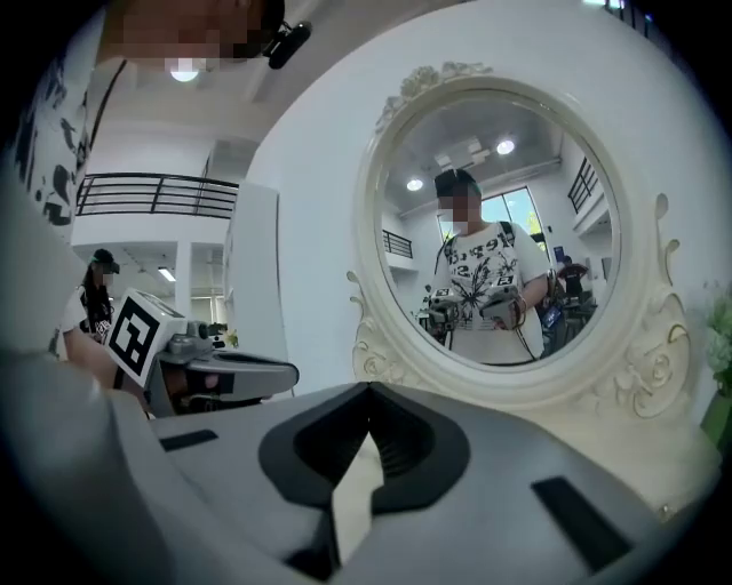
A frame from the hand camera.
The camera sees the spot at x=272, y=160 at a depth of 116.7 centimetres.
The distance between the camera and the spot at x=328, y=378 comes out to 61.7 centimetres.
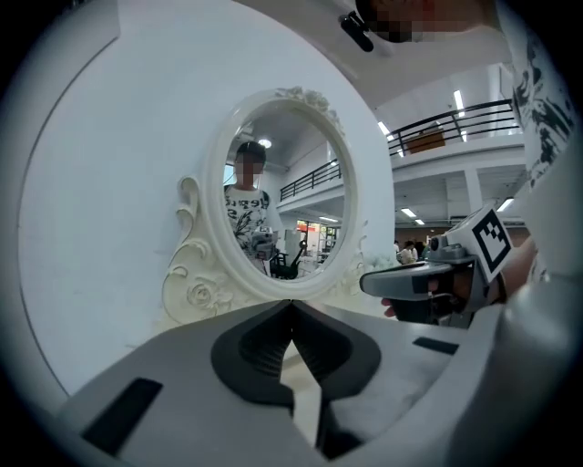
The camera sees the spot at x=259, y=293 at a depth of 30.0 centimetres.
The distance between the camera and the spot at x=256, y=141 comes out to 32.6 centimetres.
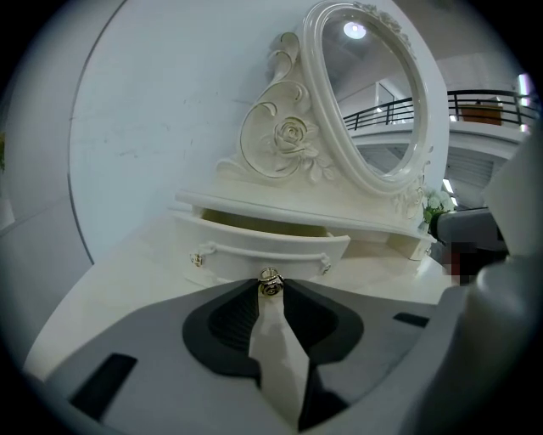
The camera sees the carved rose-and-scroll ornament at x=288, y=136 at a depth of 18.6 centimetres.
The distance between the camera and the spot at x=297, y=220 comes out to 11.8 centimetres.
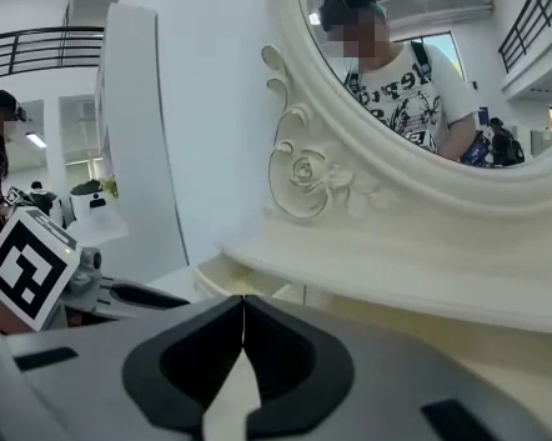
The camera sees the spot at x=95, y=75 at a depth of 144.0 centimetres.
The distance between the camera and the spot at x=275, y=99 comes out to 28.9 centimetres.
